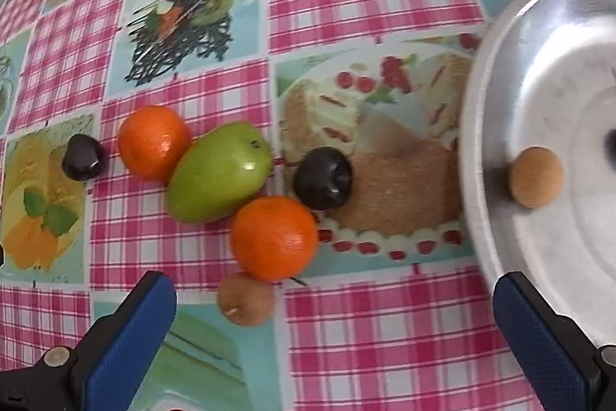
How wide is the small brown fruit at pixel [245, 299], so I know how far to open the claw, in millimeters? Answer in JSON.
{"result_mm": 26}
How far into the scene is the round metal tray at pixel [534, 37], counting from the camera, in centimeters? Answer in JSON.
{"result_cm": 16.8}
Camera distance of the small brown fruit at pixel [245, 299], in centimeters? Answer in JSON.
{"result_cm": 15.2}
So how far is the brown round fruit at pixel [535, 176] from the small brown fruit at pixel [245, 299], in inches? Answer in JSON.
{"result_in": 5.3}
